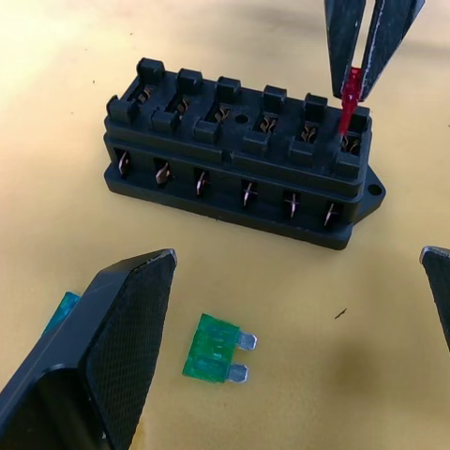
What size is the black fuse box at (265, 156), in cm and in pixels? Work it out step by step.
Actual span ≈ 10.6 cm
Edges: (106, 117), (382, 186)
Apparent span = √((382 - 106)² + (186 - 117)²) = 284 px
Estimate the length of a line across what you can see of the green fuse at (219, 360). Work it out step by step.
Actual span ≈ 1.8 cm
Edges: (212, 382), (231, 323)
Apparent span = √((231 - 212)² + (382 - 323)²) = 62 px
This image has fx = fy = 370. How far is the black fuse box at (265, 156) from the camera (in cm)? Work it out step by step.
Depth = focal length · actual span / apparent span = 370 · 10.6 / 284 = 13.8 cm
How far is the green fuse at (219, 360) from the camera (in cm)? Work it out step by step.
Depth = focal length · actual span / apparent span = 370 · 1.8 / 62 = 10.7 cm
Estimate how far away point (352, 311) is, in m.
0.12
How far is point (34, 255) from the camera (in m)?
0.13
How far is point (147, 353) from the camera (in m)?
0.08
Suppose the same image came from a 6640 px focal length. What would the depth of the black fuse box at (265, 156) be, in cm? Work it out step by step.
Depth = focal length · actual span / apparent span = 6640 · 10.6 / 284 = 247.8 cm
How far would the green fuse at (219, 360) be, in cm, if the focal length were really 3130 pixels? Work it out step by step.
Depth = focal length · actual span / apparent span = 3130 · 1.8 / 62 = 90.9 cm
